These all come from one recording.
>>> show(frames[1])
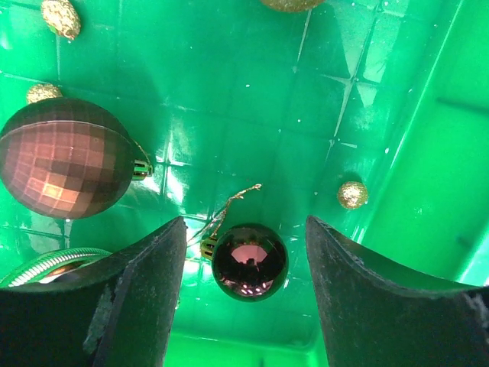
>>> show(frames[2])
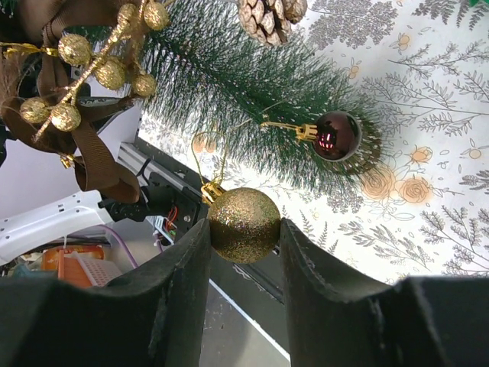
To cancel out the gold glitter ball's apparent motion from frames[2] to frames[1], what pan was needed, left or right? Right
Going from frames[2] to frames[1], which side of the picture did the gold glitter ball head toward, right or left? Right
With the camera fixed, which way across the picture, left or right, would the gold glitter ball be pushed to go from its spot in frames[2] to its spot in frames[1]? Right
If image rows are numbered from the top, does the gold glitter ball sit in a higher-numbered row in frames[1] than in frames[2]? Yes
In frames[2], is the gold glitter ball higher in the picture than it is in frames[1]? Yes
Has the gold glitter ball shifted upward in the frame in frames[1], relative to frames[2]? No
